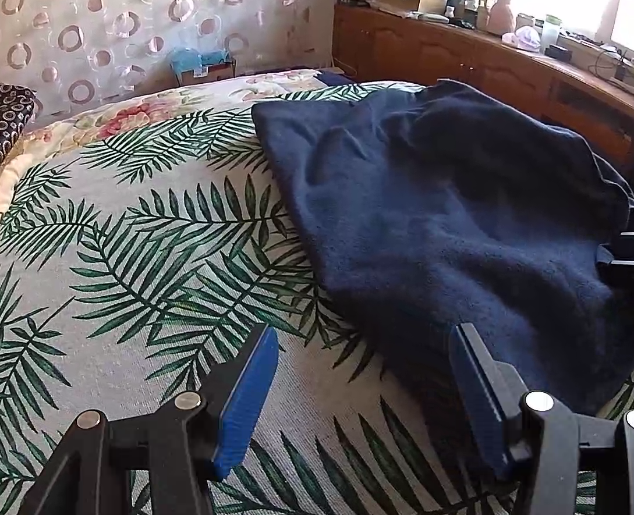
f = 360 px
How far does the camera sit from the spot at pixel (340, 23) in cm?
184.0 cm

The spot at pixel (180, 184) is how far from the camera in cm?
26.3 cm

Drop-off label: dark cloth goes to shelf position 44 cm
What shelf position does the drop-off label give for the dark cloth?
44 cm

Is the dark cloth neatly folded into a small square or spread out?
It is spread out loosely, with wrinkles in it.

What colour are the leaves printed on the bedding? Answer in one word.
Green

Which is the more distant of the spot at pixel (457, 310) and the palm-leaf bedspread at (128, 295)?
the palm-leaf bedspread at (128, 295)

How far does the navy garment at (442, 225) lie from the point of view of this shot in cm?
20.6 cm

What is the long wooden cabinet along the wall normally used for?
It is normally used for storing household things.

